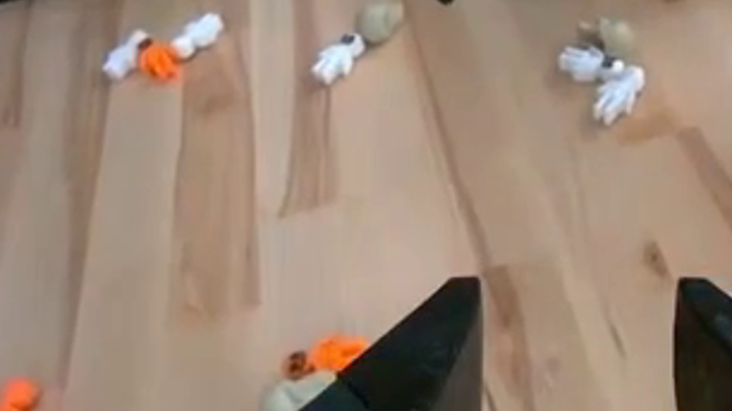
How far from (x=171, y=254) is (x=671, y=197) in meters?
0.240

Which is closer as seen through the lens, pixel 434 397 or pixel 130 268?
pixel 434 397

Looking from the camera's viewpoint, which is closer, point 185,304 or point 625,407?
point 625,407

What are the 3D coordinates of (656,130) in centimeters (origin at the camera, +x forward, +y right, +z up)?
(36.2, 14.1, 3.7)

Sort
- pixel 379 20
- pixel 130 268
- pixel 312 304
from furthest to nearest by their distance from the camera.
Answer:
pixel 379 20 > pixel 130 268 > pixel 312 304

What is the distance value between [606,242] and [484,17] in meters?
0.184

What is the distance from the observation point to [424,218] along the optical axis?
36.9cm

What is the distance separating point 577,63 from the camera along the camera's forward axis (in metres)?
0.394

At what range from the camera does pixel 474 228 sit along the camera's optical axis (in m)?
0.357

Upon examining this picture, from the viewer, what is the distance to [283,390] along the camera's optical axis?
1.024 ft

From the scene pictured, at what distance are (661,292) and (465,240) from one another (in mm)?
92

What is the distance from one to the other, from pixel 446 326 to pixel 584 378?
0.737 ft

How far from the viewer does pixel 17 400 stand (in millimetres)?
359

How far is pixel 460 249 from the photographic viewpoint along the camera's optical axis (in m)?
0.351

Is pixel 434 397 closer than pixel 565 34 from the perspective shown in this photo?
Yes

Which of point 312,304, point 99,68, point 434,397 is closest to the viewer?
point 434,397

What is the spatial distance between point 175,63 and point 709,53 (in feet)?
1.044

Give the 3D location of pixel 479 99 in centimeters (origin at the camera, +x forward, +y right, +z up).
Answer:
(41.1, 6.1, 5.7)

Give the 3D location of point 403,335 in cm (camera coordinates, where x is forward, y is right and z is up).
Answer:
(8.7, 0.4, -1.4)

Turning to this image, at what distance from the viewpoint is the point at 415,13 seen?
47.8 centimetres

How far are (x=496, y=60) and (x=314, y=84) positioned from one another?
0.105 meters

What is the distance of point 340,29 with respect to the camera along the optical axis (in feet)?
1.595

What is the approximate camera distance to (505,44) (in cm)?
43.5
